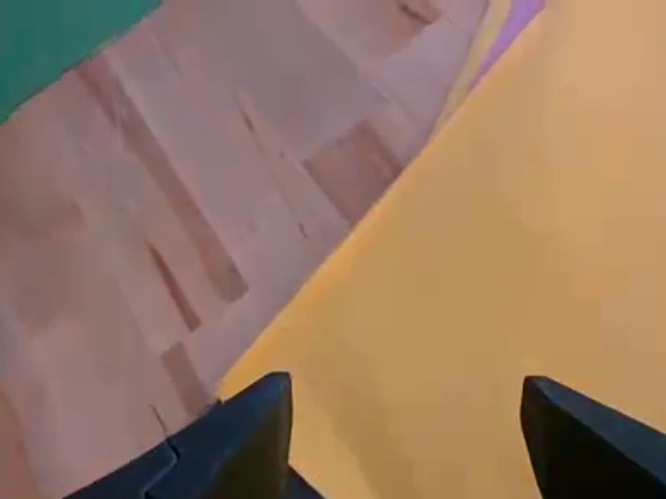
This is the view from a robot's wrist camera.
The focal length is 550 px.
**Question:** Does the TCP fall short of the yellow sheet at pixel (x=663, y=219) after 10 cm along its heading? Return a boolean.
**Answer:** false

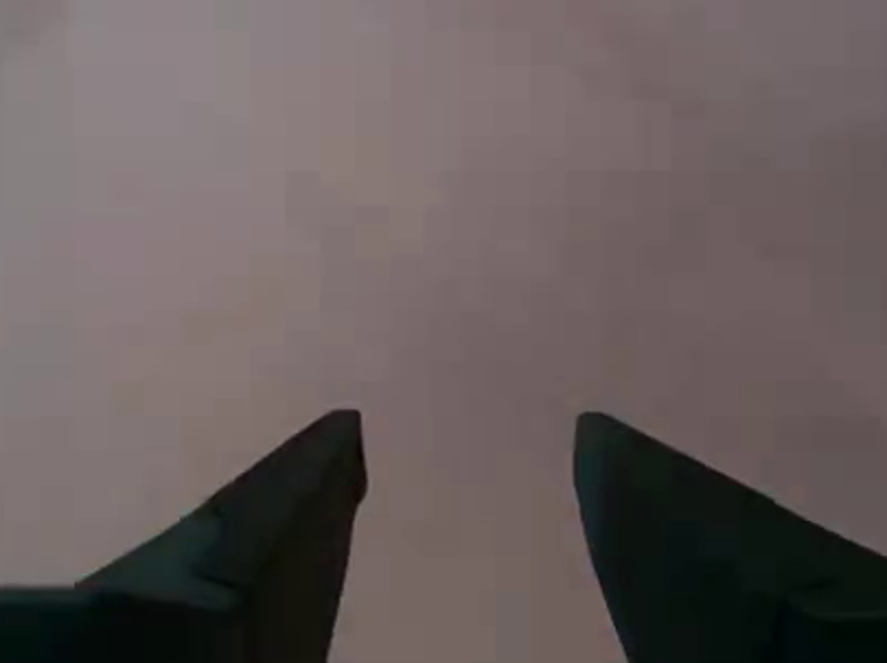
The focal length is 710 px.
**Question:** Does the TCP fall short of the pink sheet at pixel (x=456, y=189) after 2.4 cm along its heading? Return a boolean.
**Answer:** true

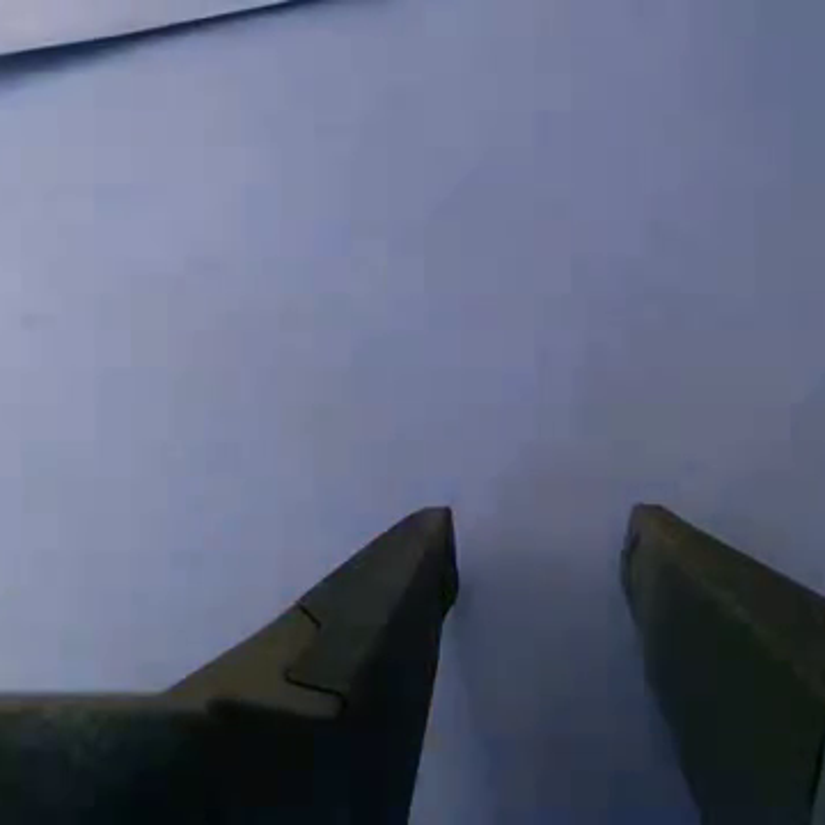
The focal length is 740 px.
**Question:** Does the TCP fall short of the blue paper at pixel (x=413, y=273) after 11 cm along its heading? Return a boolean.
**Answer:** false

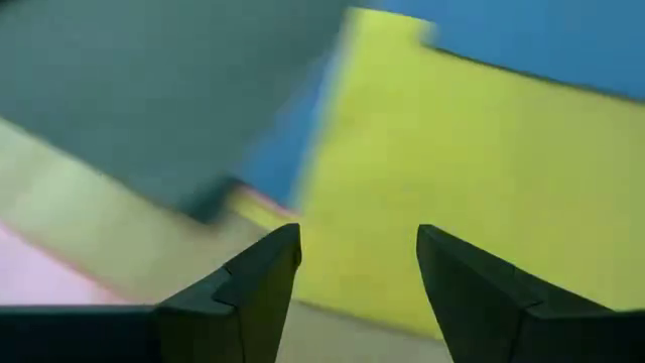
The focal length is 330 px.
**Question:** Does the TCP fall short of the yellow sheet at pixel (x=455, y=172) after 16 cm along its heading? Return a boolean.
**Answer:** false

